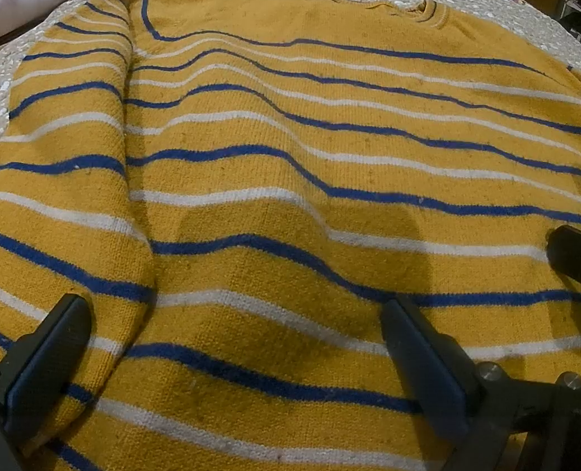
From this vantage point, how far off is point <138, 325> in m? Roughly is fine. 0.10 metres.
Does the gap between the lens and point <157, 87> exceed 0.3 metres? No.
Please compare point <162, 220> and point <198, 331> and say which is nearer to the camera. Point <198, 331>.
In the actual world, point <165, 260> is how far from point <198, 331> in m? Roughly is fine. 0.03 metres.
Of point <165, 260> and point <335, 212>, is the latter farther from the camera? Yes.
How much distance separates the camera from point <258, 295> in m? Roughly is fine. 0.10 metres.
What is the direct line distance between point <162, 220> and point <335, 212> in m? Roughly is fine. 0.07 metres.
